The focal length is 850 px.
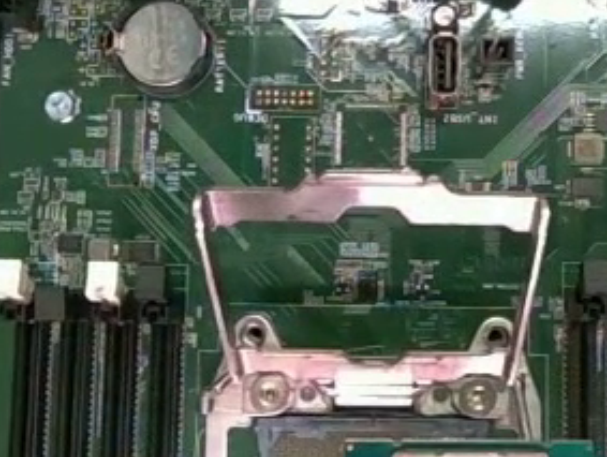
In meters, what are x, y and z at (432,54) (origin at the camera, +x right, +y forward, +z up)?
(0.029, 0.190, 0.040)

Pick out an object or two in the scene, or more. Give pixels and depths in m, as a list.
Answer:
- cpu cover (369, 200): 0.194 m

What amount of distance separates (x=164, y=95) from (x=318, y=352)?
69 millimetres

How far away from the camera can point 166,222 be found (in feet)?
0.665

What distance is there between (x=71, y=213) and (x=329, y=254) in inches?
2.38

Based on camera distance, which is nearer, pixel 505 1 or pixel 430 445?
pixel 430 445

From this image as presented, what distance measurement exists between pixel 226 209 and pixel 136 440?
0.056 m

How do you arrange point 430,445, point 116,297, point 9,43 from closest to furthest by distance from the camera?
point 430,445 → point 116,297 → point 9,43

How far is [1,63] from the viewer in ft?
0.681

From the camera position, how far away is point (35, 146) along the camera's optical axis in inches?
8.12

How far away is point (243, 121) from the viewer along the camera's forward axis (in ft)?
0.662

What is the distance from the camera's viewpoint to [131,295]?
0.629 ft

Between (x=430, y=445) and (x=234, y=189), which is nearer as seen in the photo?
(x=430, y=445)

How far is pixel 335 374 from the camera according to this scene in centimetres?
19.2

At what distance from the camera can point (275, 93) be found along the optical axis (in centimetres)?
20.1

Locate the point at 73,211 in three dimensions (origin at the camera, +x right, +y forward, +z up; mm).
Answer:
(-53, 205, 4)

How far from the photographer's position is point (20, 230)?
20.6 centimetres

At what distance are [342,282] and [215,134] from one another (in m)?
0.046
